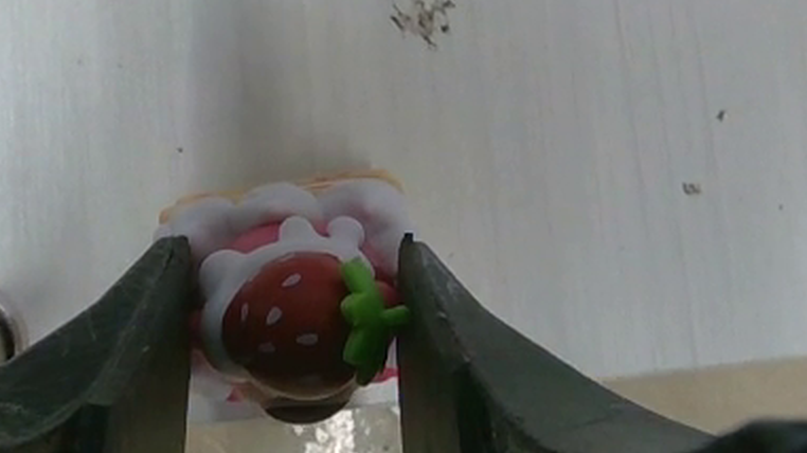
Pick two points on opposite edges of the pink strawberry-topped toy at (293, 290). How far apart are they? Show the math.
Actual span ≈ 4.1 cm
Opposite edges: (277, 184), (313, 420)
Span in pixels = √((313 - 277)² + (420 - 184)²) = 239 px
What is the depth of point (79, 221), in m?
0.184
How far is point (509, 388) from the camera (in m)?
0.080
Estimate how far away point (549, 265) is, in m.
0.198
